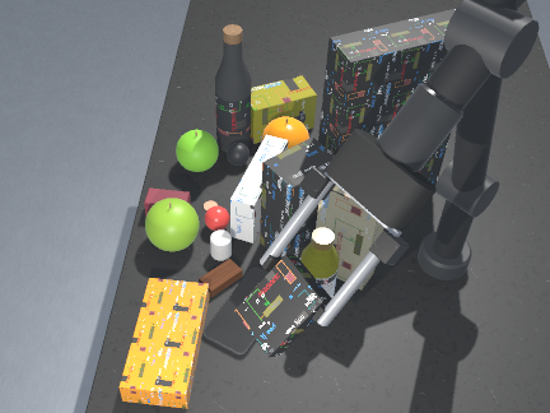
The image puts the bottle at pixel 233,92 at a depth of 117.2 cm.
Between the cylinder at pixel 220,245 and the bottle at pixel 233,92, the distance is 26.3 cm.
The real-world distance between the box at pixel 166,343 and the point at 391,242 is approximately 38.5 cm.
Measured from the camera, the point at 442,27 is 98.9 cm away.
